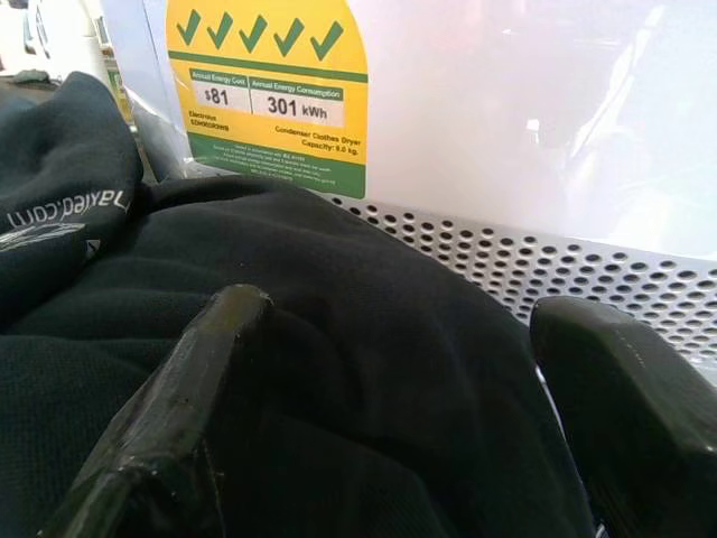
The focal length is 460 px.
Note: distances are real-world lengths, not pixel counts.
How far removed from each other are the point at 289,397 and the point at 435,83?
0.098 m

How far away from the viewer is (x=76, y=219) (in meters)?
0.146

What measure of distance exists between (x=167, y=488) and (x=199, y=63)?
0.148 metres

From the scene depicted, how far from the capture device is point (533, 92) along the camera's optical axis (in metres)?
0.126

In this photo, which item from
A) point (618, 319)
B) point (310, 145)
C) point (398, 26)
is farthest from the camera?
point (310, 145)

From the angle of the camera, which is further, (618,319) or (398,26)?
(398,26)

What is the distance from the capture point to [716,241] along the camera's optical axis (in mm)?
133

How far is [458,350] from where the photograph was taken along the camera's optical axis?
0.340ft

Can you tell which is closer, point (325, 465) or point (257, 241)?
point (325, 465)

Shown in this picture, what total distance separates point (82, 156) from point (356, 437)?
146 millimetres

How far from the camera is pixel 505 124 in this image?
133 mm

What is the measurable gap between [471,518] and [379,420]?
0.025 meters

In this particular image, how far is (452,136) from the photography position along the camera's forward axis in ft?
0.459

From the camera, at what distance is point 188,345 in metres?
0.069

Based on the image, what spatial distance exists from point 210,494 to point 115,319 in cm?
5.3

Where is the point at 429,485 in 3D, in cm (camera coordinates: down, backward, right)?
(4.2, -8.8, 1.4)

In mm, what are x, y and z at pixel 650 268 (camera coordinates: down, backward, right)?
(-1, -147, 95)

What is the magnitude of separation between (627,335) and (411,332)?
0.157ft

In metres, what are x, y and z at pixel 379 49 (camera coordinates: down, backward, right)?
(-0.065, -0.134, 0.006)

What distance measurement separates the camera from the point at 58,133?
0.173 m

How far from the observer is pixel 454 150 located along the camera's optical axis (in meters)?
0.142

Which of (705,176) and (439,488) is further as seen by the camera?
(705,176)

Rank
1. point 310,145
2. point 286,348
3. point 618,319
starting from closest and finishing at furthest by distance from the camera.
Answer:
point 618,319 → point 286,348 → point 310,145
